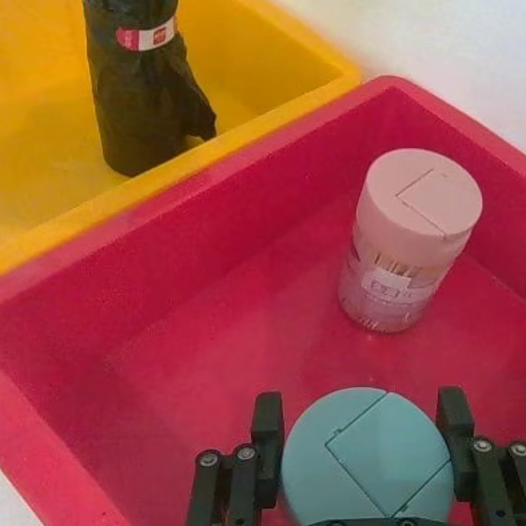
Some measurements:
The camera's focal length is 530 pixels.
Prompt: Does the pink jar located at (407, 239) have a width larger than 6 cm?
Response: No.

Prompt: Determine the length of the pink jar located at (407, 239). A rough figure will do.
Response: Approx. 9 cm.

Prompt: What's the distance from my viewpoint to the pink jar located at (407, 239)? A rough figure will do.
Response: Approx. 20 cm.

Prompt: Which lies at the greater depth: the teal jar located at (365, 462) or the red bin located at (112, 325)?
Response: The red bin.

